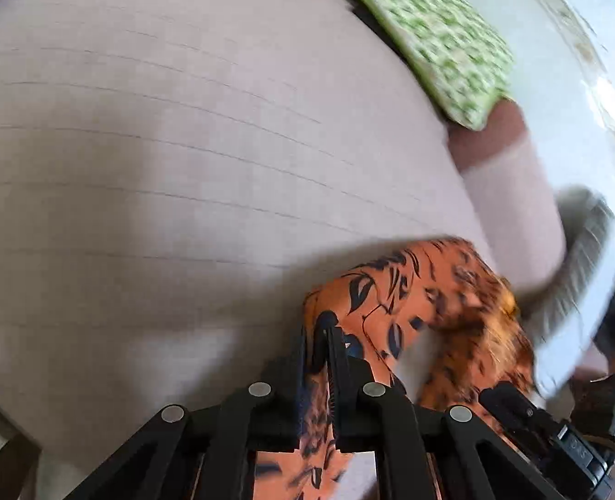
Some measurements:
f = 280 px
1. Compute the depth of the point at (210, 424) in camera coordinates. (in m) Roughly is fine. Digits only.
0.06
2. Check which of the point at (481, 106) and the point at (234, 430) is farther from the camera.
point at (481, 106)
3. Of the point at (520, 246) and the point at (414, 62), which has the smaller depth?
point at (414, 62)
